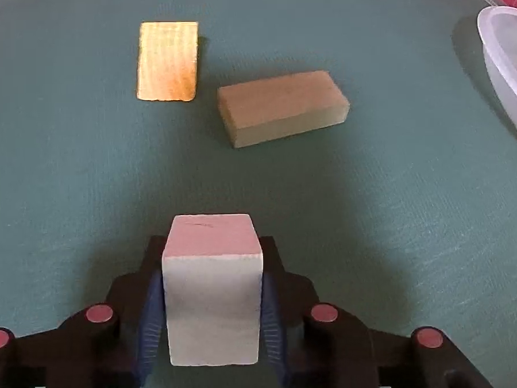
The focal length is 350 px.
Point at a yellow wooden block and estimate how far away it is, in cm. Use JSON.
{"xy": [166, 67], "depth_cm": 17.7}
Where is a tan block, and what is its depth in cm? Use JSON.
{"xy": [259, 111], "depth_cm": 15.8}
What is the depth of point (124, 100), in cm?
18.3
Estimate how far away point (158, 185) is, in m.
0.150
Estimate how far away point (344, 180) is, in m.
0.152
